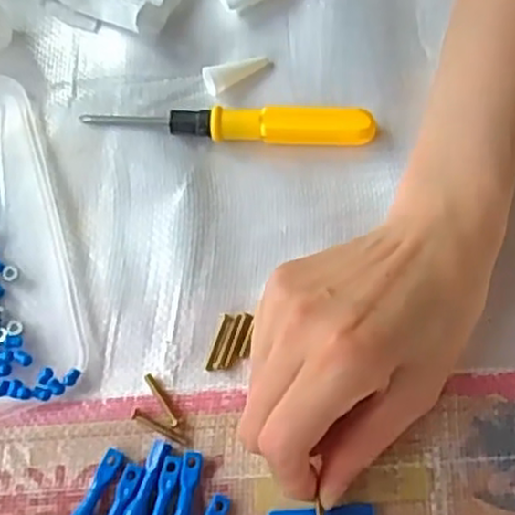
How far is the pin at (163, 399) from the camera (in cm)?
31.8
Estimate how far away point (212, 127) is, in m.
0.357
